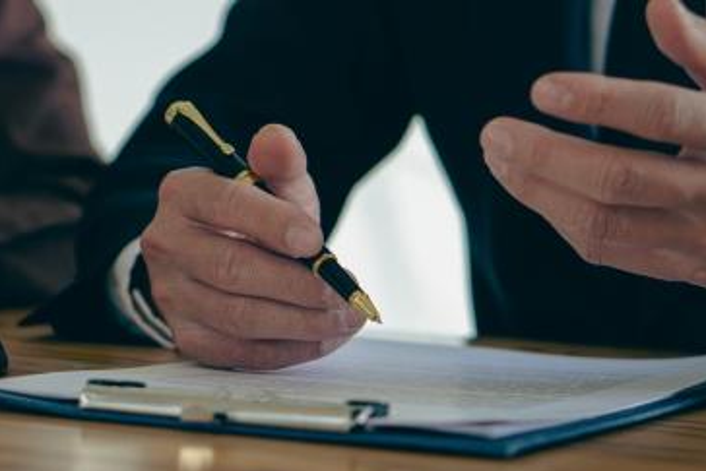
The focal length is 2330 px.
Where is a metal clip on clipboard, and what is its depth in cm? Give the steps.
Location: (227, 406)
Edge pixels: (80, 398), (386, 413)
Size in pixels = √((386 - 80)² + (413 - 398)²) = 306 px
Real size ≈ 9.4 cm
Distance = focal length × real size / size in pixels = 2330 × 9.4 / 306 = 71.6 cm
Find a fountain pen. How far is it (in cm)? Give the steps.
Location: (245, 173)
Edge pixels: (171, 103), (379, 322)
Size in pixels = √((379 - 171)² + (322 - 103)²) = 302 px
Real size ≈ 11.3 cm
Distance = focal length × real size / size in pixels = 2330 × 11.3 / 302 = 87.2 cm
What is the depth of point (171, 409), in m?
0.716
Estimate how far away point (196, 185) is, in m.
0.892
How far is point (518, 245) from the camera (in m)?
1.167
